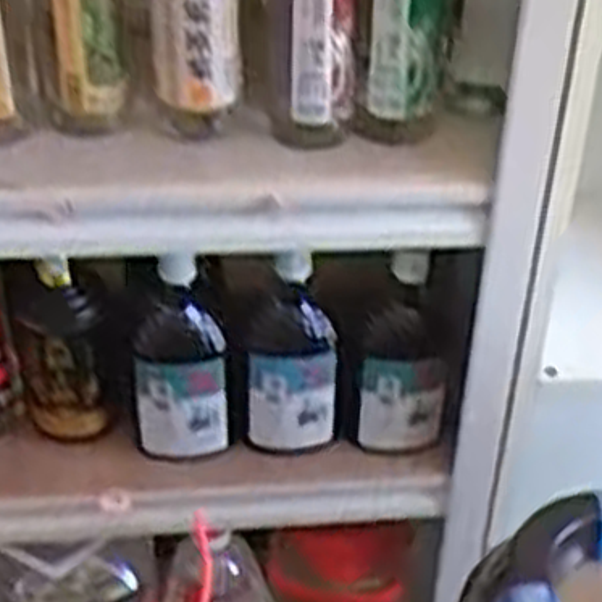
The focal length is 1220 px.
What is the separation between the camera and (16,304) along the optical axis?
1.08 meters

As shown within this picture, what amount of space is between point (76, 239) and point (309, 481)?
328mm

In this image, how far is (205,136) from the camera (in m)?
0.95

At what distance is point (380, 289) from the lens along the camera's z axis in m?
1.03

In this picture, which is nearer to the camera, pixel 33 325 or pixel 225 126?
pixel 225 126

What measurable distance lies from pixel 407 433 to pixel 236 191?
312 mm

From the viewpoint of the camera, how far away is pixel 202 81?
929mm

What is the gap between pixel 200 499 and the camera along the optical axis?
3.659ft

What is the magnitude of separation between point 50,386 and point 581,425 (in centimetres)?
48.0

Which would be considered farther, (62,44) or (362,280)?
(362,280)

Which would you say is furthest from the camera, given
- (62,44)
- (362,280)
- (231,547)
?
(231,547)

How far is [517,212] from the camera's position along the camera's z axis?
93.2cm

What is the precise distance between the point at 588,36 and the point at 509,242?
0.18 metres

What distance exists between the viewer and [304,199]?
93.1 cm

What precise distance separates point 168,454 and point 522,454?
12.68 inches

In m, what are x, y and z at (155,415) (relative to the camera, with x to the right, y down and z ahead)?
(-0.128, 0.102, 1.095)

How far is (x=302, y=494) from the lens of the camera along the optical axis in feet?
3.73

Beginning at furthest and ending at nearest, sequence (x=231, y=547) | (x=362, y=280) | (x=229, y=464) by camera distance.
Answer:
(x=231, y=547) → (x=229, y=464) → (x=362, y=280)

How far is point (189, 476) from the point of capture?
113.0 cm

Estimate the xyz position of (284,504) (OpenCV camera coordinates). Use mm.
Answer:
(-15, 191, 1144)

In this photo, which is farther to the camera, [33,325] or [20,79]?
[33,325]

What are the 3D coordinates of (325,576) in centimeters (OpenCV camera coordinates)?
(2.4, 28.3, 124.1)

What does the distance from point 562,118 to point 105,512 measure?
0.54 meters
